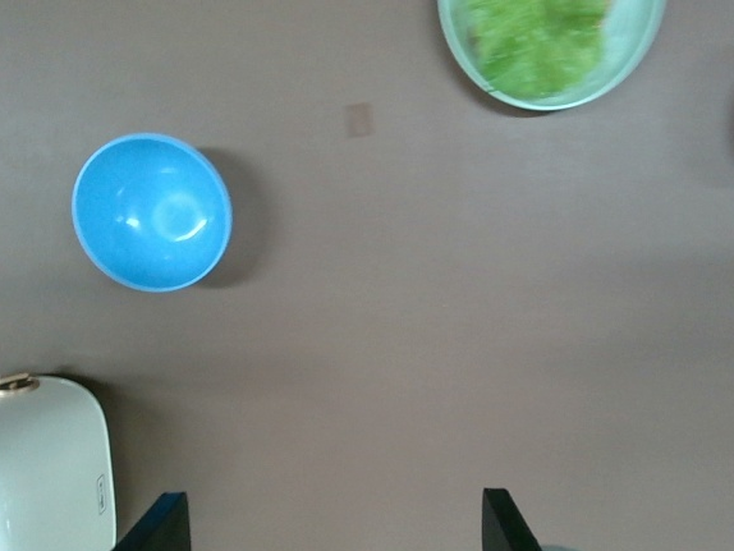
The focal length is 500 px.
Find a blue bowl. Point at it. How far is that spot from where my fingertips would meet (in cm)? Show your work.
Where the fingertips would meet: at (338, 499), depth ≈ 16.4 cm
Blue bowl: at (151, 198), depth ≈ 47.3 cm
Forward = object depth − fingertip depth = 47.3 − 16.4 = 30.9 cm
Right of the fingertips ≈ -19.9 cm
Down from the fingertips ≈ -17.1 cm
Distance = √(forward² + right² + down²) = √(30.9² + (-19.9)² + (-17.1)²) = 40.5 cm
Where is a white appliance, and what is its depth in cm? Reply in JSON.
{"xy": [35, 472], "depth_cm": 41.4}
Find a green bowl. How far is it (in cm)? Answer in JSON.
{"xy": [631, 24], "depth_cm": 44.4}
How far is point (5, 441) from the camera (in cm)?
40.4
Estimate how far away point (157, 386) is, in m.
0.522
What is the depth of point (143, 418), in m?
0.529
